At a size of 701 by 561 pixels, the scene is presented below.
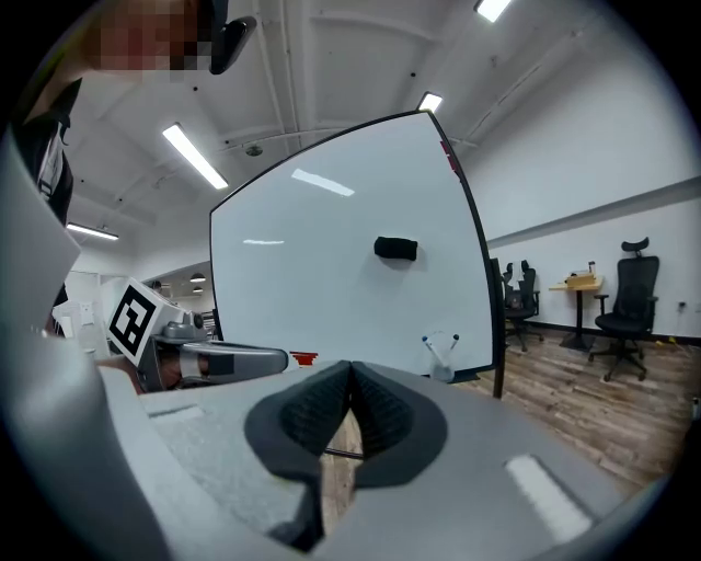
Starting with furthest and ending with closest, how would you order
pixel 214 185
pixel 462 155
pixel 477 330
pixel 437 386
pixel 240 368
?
pixel 462 155 > pixel 214 185 > pixel 477 330 > pixel 240 368 > pixel 437 386

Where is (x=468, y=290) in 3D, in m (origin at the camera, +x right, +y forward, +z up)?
(0.327, 0.407, -0.031)

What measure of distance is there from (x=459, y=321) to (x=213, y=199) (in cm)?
438.6

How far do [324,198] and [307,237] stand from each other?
0.488 feet

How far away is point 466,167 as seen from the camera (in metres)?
2.720

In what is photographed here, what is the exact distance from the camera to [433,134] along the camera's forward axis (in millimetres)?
418

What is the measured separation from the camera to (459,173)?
40.2 centimetres

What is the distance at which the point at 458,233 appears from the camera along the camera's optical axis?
1.355 ft

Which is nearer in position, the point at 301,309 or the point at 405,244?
the point at 405,244

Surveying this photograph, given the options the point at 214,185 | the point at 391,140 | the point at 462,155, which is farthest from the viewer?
the point at 462,155

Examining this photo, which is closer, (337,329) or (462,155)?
(337,329)

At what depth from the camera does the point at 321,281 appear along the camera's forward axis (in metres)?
0.547

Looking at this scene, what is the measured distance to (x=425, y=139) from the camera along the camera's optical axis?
1.402ft

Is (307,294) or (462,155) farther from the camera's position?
(462,155)

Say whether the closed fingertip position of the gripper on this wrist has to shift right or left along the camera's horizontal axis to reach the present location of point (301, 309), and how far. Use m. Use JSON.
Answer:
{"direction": "left", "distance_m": 0.173}

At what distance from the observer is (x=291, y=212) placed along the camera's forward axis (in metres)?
0.583

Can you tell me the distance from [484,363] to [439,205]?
49.3 cm

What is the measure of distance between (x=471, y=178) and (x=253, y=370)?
427.3 centimetres

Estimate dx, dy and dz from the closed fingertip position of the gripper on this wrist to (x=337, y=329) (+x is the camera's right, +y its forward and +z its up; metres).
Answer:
(-0.039, 0.425, -0.111)

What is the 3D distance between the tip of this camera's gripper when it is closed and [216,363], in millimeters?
123

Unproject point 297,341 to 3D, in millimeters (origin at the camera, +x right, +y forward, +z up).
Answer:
(-206, 585, -233)

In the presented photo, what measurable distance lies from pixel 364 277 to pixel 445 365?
1.126 ft

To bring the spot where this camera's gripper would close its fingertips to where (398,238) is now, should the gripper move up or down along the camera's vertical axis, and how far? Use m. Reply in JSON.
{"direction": "up", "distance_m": 0.166}

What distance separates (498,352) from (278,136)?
2.924m

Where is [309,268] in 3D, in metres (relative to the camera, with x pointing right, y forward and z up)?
(-0.147, 0.561, 0.037)

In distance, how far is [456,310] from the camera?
0.417m

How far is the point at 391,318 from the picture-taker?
0.475 metres
